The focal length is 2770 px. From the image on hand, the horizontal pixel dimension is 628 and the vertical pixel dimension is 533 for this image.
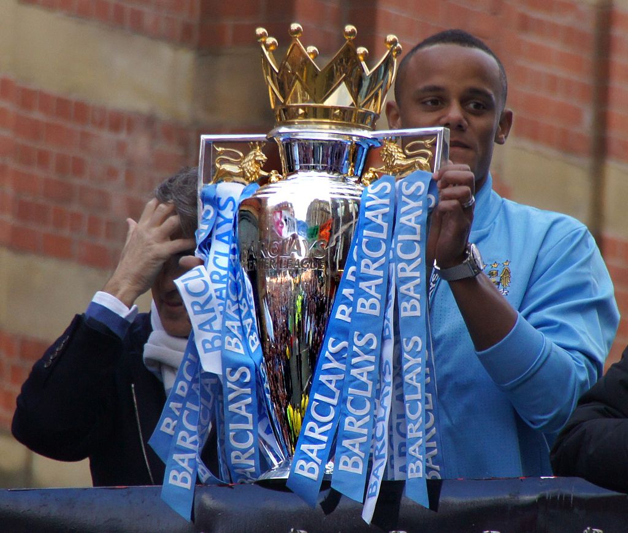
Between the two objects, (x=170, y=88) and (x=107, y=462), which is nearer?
(x=107, y=462)

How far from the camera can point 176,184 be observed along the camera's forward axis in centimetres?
613

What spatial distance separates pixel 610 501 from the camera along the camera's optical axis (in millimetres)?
3936

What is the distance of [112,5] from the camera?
950cm

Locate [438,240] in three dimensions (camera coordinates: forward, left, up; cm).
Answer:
(454, -20, 4)

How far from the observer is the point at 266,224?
4648 mm

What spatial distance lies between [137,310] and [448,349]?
114 cm

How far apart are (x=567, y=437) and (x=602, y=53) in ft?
21.9

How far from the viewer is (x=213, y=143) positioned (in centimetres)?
513

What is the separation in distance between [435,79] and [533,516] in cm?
162

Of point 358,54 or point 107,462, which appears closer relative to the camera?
point 358,54

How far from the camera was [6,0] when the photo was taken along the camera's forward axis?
902 centimetres

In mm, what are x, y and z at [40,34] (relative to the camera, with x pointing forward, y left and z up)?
(9187, 906, 769)

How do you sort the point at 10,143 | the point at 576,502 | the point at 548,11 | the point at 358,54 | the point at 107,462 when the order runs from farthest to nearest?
the point at 548,11, the point at 10,143, the point at 107,462, the point at 358,54, the point at 576,502

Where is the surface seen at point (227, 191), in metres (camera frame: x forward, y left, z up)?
(4.91, 0.15, 0.13)

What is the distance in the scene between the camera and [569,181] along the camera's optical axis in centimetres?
1059

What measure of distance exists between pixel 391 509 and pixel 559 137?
6.56 metres

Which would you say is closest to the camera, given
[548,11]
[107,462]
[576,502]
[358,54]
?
[576,502]

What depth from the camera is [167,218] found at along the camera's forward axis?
19.7 feet

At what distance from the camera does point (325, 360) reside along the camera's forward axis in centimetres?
441

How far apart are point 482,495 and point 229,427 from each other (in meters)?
0.65

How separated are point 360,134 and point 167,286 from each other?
1.33 meters

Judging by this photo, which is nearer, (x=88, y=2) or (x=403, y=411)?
(x=403, y=411)
